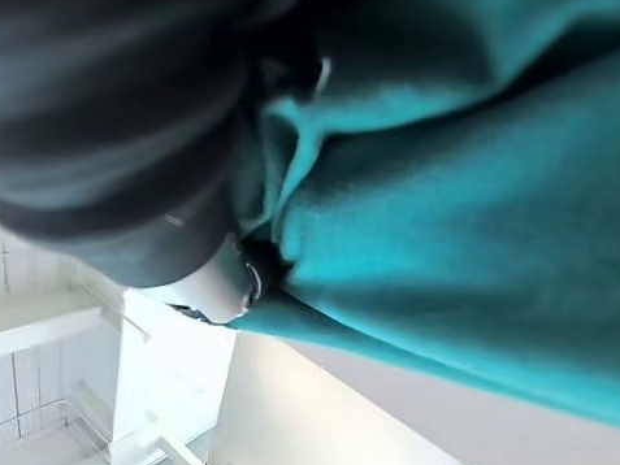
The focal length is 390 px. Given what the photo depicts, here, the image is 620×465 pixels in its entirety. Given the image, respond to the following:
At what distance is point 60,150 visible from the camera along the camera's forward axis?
0.192 ft

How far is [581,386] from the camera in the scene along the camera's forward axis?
0.274 feet

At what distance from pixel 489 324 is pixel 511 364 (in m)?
0.010

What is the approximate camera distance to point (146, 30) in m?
0.057

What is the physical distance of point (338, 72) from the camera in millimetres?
107

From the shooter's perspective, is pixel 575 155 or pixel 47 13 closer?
pixel 47 13

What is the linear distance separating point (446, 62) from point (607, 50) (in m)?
0.043

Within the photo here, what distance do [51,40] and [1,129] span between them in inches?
0.59

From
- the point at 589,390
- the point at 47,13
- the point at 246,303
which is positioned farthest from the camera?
the point at 246,303

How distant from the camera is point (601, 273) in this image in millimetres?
85

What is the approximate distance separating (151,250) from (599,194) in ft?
0.367

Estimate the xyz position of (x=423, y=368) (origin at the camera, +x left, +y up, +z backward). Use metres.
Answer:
(-0.031, -0.037, -0.102)

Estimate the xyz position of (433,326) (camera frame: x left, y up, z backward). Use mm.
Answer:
(-31, -24, -97)

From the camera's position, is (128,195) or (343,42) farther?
(343,42)

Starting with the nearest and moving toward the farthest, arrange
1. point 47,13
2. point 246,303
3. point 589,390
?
point 47,13, point 589,390, point 246,303

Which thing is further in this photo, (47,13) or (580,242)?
(580,242)

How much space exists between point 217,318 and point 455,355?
6.8cm

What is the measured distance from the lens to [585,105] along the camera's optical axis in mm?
102

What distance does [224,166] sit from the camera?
7.9 centimetres

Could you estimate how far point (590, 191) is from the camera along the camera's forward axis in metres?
0.106

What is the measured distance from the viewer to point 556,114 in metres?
0.104

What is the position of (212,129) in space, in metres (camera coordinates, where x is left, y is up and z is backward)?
(0.017, 0.018, -0.073)
